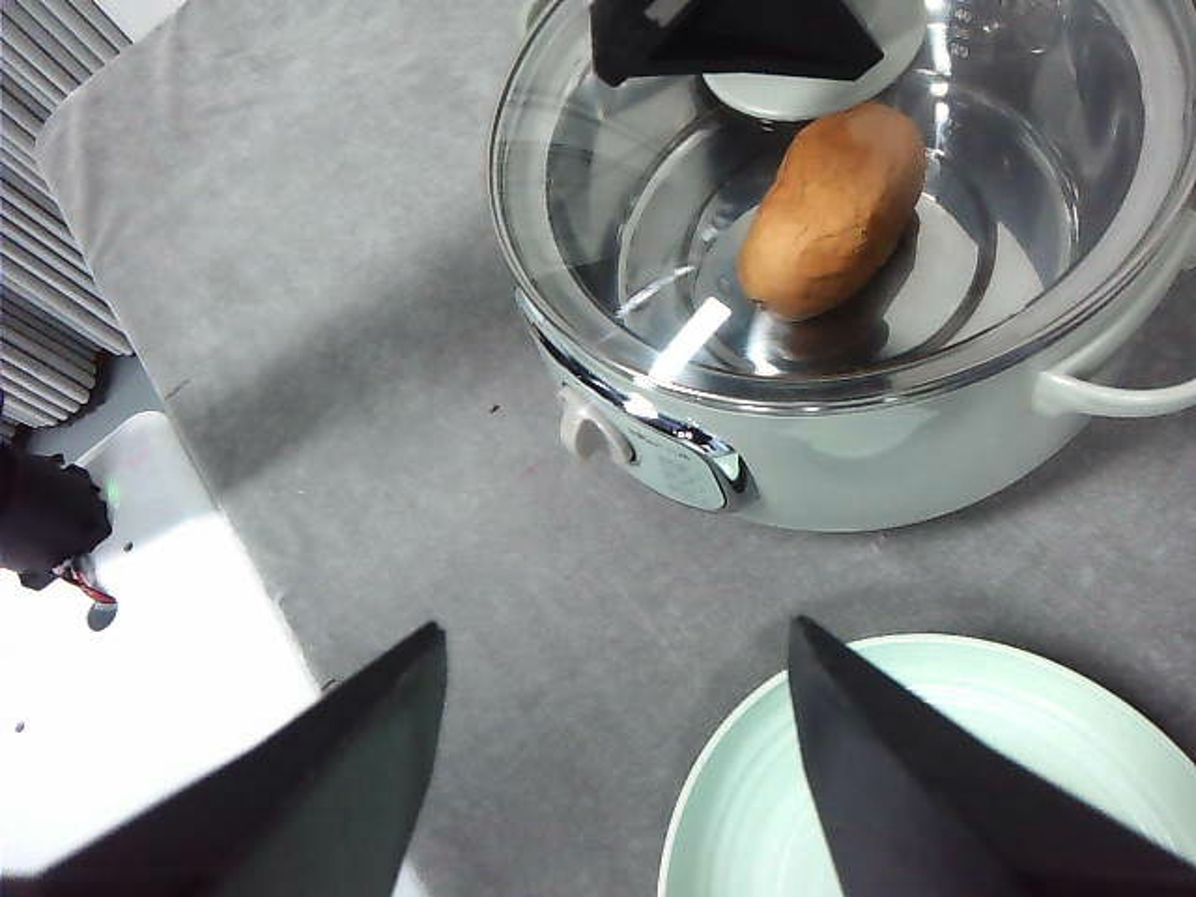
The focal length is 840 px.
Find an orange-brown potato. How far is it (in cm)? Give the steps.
Pixel: (832, 208)
Edge pixels: (775, 181), (897, 242)
Apparent size = √((897 − 775)² + (242 − 181)²) = 136 px
Real size ≈ 5.5 cm
Distance from the camera = focal length × real size / apparent size = 840 × 5.5 / 136 = 34.0 cm
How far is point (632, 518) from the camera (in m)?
0.401
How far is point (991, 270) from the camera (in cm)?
35.3
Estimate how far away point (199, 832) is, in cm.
7.2
